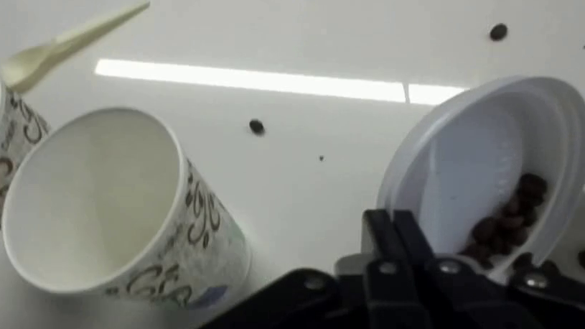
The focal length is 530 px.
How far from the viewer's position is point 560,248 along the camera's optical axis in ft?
0.829

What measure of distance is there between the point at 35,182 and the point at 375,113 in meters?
0.199

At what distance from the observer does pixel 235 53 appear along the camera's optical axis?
1.295ft

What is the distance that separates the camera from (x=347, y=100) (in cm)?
34.8

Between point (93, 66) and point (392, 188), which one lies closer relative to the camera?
point (392, 188)

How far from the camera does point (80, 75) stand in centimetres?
43.3

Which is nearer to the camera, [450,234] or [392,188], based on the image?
[392,188]

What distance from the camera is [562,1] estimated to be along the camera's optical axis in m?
0.333

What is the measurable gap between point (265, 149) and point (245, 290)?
0.094 meters

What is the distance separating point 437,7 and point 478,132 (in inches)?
8.01

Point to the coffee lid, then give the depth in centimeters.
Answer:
[469, 178], 18.9 centimeters

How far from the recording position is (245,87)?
37.7cm

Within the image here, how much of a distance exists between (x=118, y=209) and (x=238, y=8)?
200mm

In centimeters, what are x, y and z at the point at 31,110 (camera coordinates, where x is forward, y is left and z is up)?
(30.2, 14.9, 3.1)

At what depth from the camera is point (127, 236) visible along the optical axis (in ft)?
0.984

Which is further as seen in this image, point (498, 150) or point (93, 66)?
point (93, 66)

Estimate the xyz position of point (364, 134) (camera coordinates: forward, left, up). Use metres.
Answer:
(0.333, -0.045, 0.019)

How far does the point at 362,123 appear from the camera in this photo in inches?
13.24
